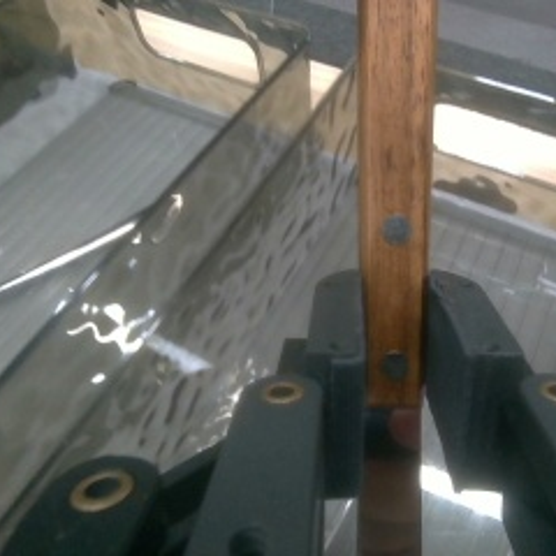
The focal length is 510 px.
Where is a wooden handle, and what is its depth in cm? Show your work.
Position in the image: (399, 26)
Edges: (360, 203), (427, 203)
Size in the image = 427 - 360 = 67 px
True size ≈ 1.2 cm
Distance = focal length · true size / size in the image = 510 · 1.2 / 67 = 9.1 cm
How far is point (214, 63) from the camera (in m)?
0.283
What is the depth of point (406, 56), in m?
0.083
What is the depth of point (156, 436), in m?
0.182
